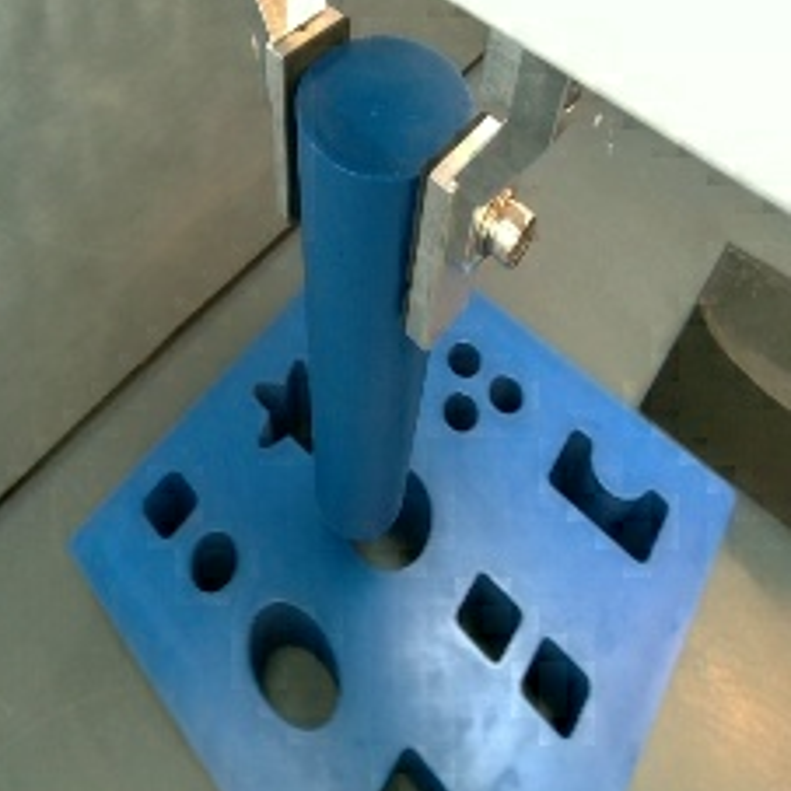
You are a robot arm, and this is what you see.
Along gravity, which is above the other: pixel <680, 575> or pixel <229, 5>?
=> Pixel <229, 5>.
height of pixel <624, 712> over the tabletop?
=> 1.9 inches.
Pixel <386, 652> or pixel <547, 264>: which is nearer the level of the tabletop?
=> Pixel <547, 264>.
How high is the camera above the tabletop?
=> 11.2 inches.
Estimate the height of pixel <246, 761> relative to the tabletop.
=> 1.9 inches.
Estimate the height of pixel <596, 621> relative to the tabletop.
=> 1.9 inches.
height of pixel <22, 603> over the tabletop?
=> 0.0 inches.
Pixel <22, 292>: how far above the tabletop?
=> 2.2 inches.
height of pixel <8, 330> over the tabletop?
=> 1.9 inches.
